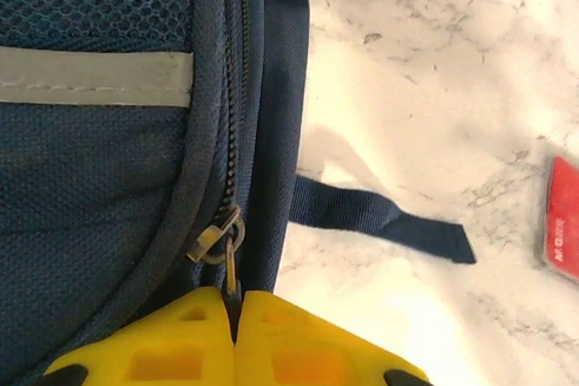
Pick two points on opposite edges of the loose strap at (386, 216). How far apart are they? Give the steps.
Actual span ≈ 2.0 cm
Edges: (381, 237), (390, 200)
Apparent span = √((390 - 381)² + (237 - 200)²) = 38 px
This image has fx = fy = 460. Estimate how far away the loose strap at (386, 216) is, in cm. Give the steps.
Depth = focal length · actual span / apparent span = 460 · 2.0 / 38 = 24.2 cm
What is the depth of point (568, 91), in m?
0.333
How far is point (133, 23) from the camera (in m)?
0.087
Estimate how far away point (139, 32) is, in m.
0.087
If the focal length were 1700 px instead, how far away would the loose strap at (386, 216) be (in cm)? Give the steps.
Depth = focal length · actual span / apparent span = 1700 · 2.0 / 38 = 89.5 cm
